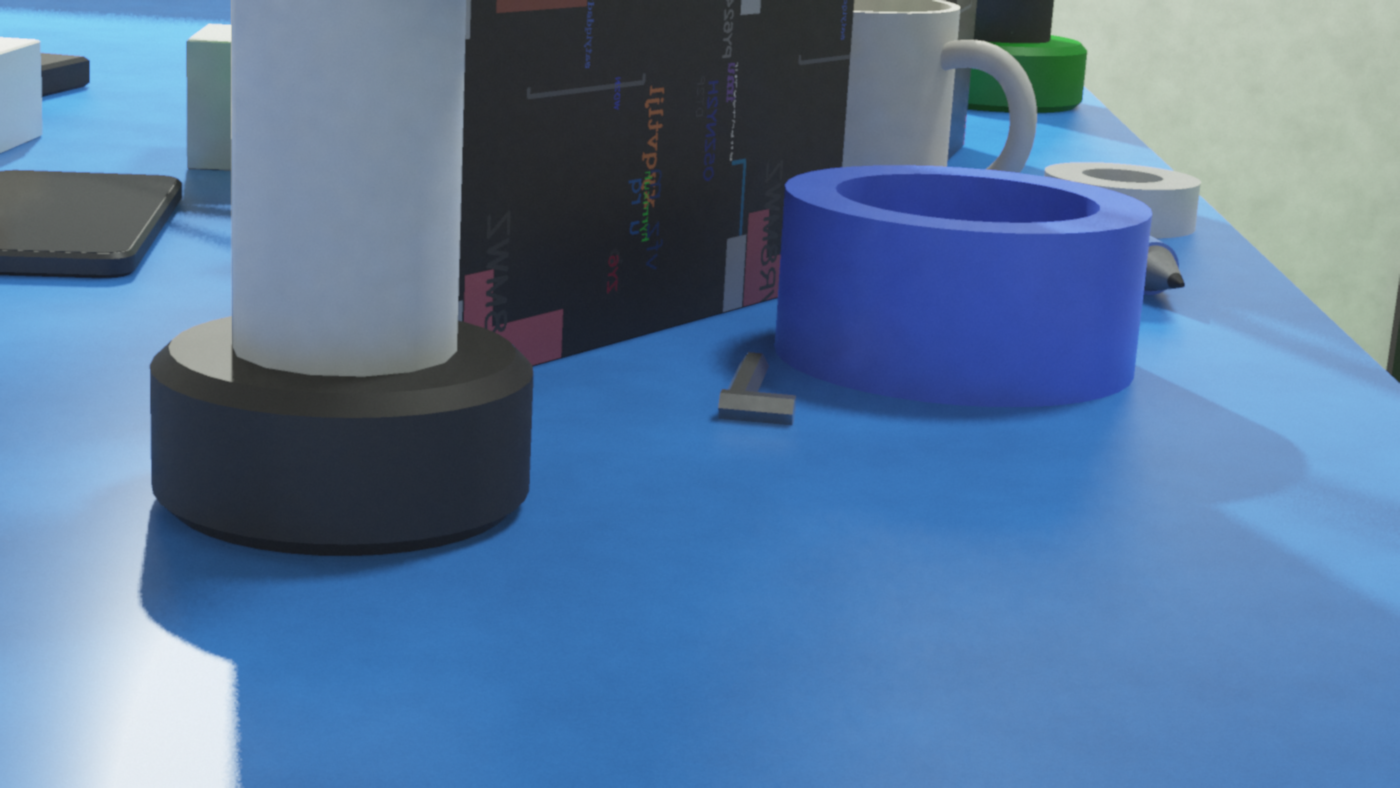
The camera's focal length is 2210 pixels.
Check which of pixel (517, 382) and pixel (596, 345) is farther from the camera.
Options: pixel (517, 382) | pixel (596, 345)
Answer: pixel (596, 345)
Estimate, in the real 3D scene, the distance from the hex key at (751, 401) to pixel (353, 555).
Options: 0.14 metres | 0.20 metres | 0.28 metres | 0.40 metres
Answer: 0.14 metres
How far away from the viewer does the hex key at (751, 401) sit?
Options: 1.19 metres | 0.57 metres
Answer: 0.57 metres
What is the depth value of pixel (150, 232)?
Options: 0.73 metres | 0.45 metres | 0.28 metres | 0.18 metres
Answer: 0.73 metres
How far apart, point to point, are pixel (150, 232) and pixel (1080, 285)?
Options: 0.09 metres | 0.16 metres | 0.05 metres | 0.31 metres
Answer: 0.31 metres
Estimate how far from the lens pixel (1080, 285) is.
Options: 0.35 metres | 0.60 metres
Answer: 0.60 metres
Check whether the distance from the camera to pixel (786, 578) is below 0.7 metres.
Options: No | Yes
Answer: Yes
